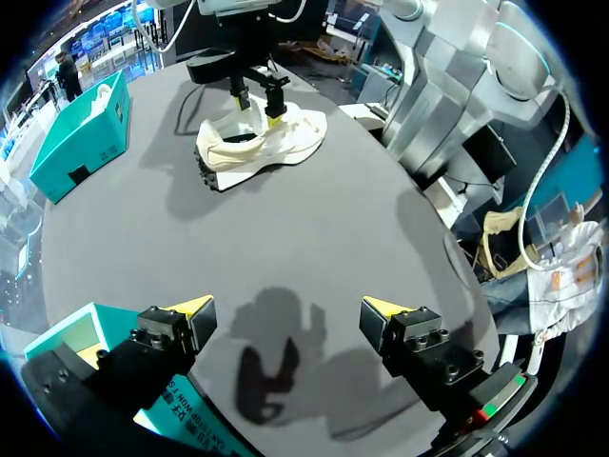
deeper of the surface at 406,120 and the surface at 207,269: surface at 406,120
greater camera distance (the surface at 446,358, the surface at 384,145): surface at 384,145
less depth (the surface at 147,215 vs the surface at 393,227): surface at 147,215
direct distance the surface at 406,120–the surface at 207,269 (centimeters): 79.7
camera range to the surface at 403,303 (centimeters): 30.9
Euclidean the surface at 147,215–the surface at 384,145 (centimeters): 92.0
